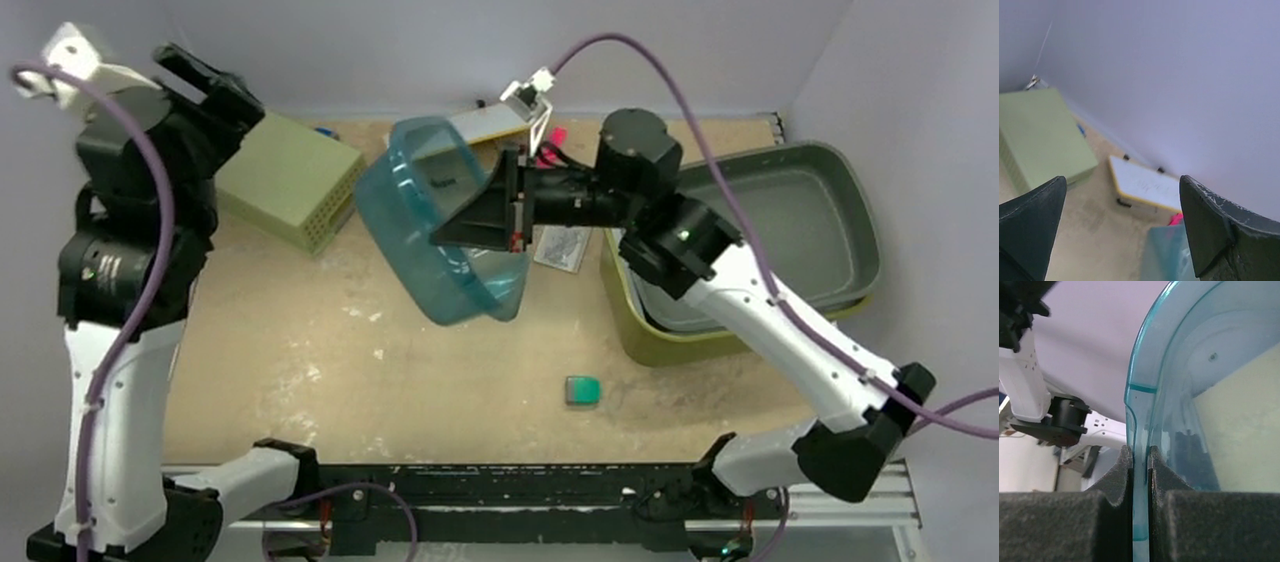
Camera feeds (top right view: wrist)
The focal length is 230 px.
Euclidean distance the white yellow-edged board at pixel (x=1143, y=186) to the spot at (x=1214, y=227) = 574 mm
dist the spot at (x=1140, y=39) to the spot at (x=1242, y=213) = 557 mm
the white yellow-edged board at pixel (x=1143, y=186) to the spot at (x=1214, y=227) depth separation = 565 mm
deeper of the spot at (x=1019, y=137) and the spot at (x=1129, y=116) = the spot at (x=1129, y=116)
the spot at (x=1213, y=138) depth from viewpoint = 688 mm
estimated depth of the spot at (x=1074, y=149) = 597 mm
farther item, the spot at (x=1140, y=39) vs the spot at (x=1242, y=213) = the spot at (x=1140, y=39)
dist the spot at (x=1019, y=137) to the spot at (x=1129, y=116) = 331 mm
